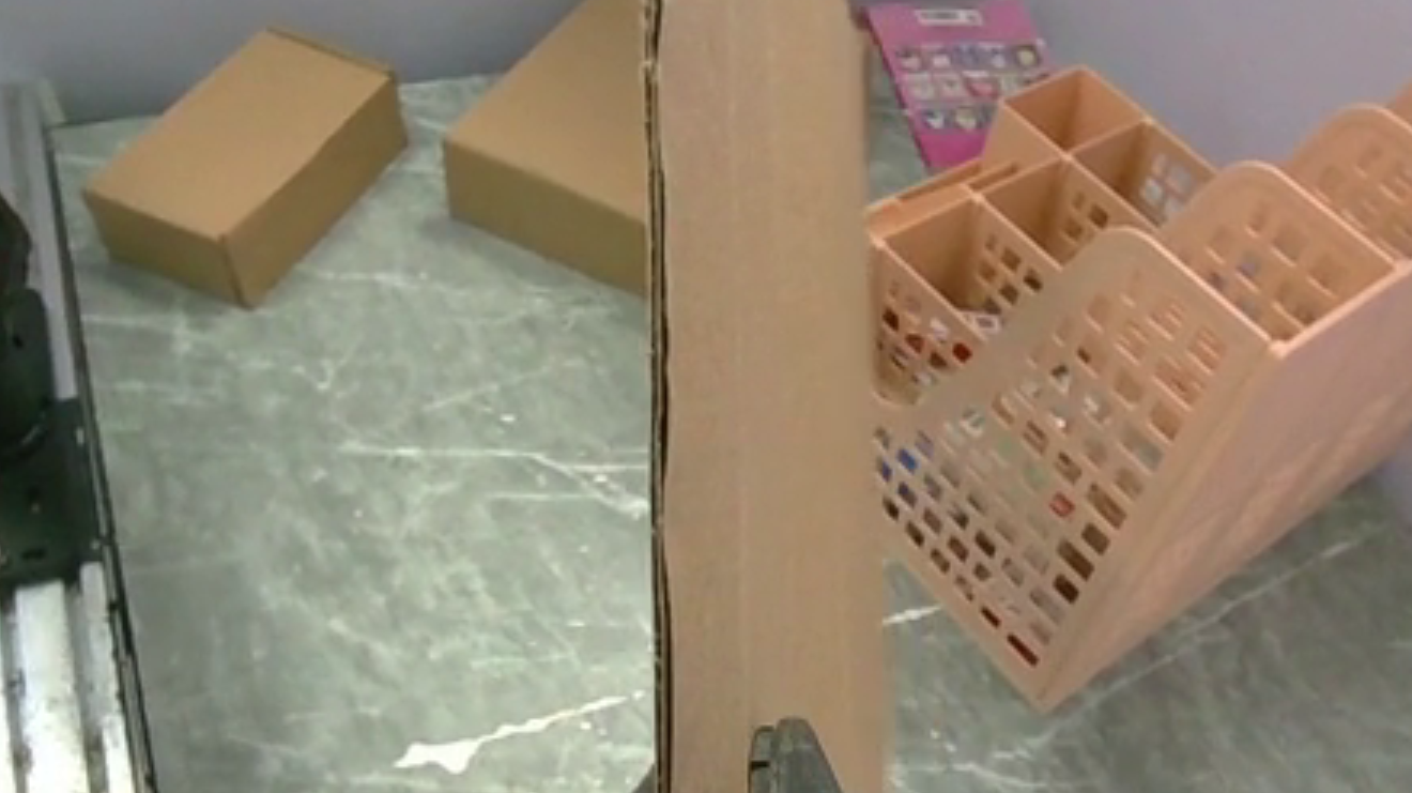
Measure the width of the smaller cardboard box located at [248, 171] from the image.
About 11.4 centimetres, judging by the image.
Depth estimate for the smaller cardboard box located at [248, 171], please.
The smaller cardboard box located at [248, 171] sits about 73.1 centimetres away.
